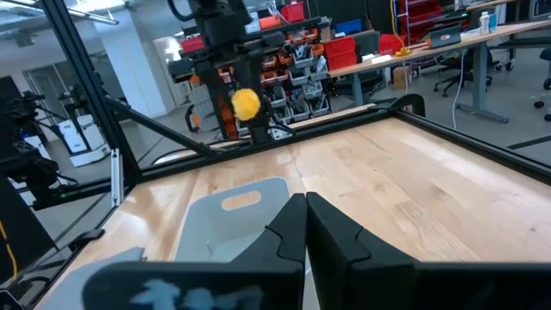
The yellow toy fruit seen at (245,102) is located 33.5 centimeters from the end effector's fingertips.
